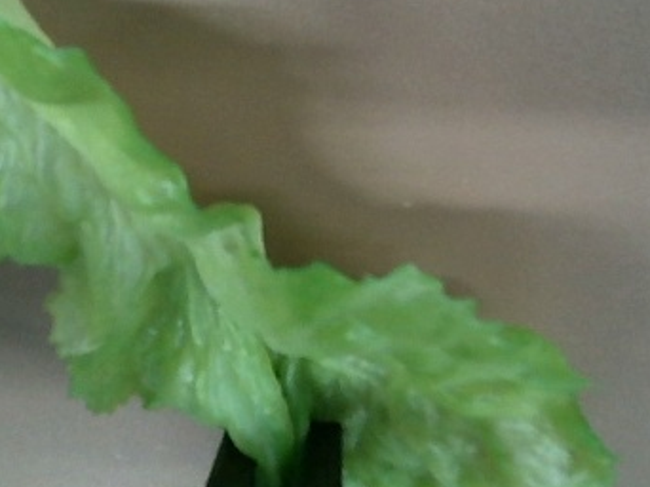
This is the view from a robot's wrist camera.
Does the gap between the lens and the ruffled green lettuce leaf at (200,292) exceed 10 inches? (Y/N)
N.
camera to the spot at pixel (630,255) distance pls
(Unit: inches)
Roughly 5.2 inches.
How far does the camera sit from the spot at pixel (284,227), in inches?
Roughly 5.5 inches.
